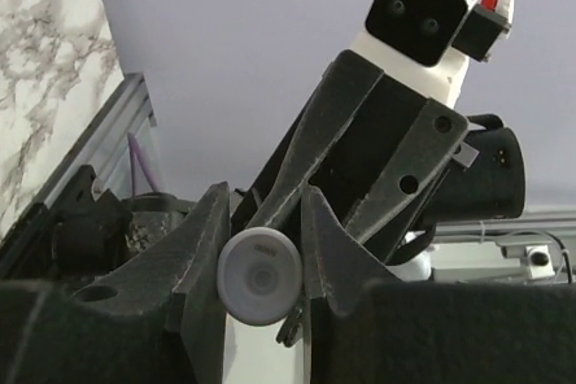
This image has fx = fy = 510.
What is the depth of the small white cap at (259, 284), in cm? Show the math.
Real size ≈ 2.0 cm
Endpoints: (259, 227), (259, 324)
Size in pixels = 324 - 227 = 97 px
Distance = focal length × real size / size in pixels = 510 × 2.0 / 97 = 10.5 cm
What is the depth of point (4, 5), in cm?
45.3
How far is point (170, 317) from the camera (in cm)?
7.3
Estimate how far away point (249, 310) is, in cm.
10.7
